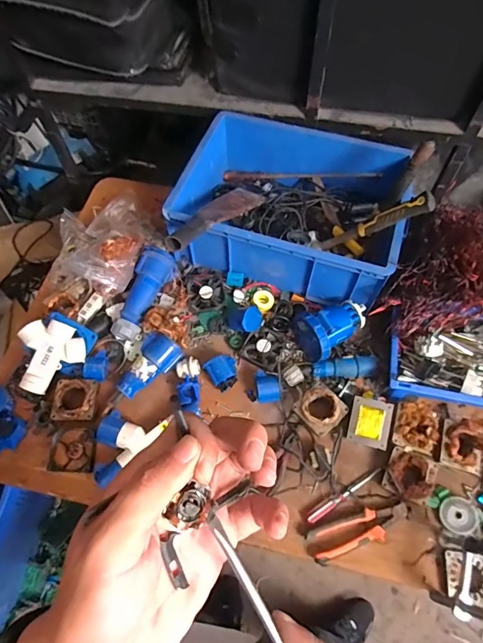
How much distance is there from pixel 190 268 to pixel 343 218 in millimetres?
406

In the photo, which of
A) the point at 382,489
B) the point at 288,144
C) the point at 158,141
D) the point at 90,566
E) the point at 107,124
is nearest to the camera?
the point at 90,566

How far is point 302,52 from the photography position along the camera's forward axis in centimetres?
87.6

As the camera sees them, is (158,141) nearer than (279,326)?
No

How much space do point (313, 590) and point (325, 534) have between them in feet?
2.539

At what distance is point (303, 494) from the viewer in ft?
2.561

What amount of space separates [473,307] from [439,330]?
0.266 feet

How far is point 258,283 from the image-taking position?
0.956m

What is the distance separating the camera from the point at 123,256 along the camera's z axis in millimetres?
885

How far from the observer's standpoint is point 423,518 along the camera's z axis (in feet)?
2.475

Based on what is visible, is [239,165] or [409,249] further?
[239,165]

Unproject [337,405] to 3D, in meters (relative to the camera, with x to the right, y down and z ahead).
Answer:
(0.186, 0.162, 0.797)

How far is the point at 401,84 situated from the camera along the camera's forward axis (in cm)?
92.8

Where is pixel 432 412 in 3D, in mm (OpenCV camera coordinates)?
(368, 176, 792)

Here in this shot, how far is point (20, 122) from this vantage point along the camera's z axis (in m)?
1.503

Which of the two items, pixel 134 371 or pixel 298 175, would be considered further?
pixel 298 175

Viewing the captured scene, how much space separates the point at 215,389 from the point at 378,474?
1.174ft

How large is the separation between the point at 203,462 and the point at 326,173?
985 mm

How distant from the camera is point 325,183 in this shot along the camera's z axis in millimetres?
1036

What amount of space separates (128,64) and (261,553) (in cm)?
140.7

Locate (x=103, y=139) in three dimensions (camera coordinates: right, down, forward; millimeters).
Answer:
(-607, -801, 1808)

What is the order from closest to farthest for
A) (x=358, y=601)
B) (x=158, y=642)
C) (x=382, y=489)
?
(x=158, y=642) → (x=382, y=489) → (x=358, y=601)

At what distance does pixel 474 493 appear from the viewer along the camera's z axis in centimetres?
78.1
